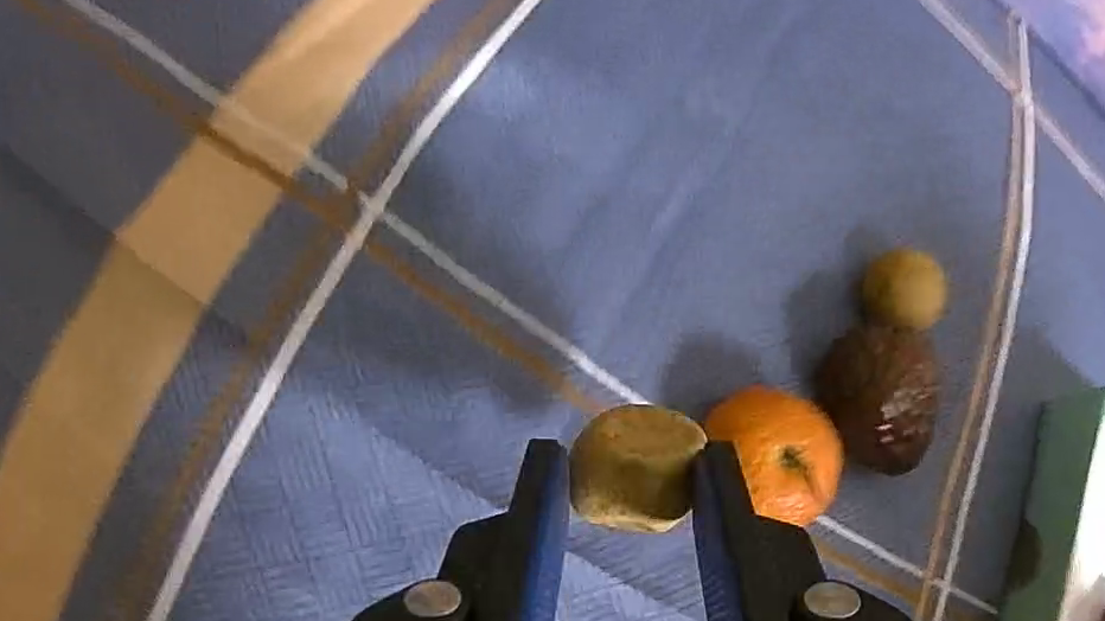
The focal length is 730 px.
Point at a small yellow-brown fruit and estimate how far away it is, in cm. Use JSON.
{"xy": [637, 467], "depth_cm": 11.1}
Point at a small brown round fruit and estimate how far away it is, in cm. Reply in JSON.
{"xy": [904, 286], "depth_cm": 20.1}
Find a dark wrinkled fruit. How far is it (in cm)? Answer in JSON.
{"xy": [883, 396], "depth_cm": 17.8}
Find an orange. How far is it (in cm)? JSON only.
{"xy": [783, 455], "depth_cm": 15.5}
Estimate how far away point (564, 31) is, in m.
0.194
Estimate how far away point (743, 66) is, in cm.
21.9
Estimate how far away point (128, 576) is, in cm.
11.1
